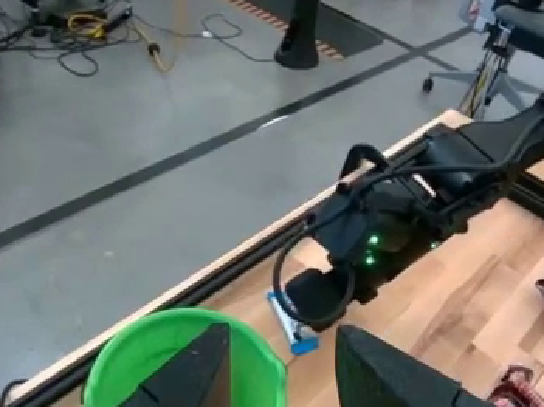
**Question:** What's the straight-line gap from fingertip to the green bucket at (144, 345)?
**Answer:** The straight-line distance between the gripper tips and the green bucket is 0.382 m.

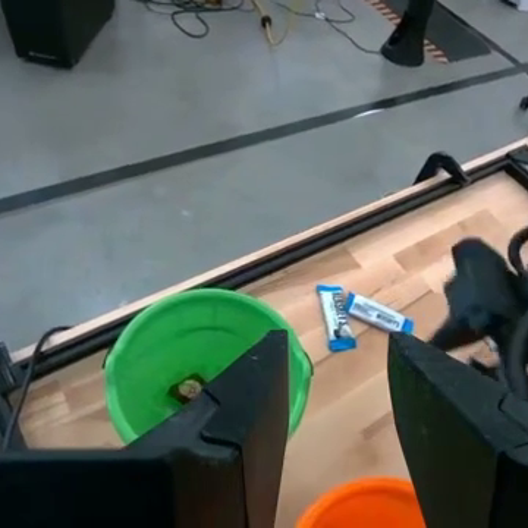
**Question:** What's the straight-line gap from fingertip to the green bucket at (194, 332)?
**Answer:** The straight-line distance between the gripper tips and the green bucket is 0.380 m.

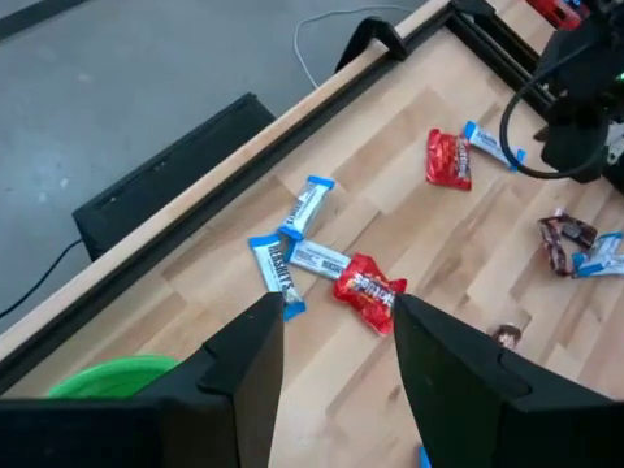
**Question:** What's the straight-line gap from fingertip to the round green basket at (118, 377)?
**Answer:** The straight-line distance between the gripper tips and the round green basket is 0.235 m.

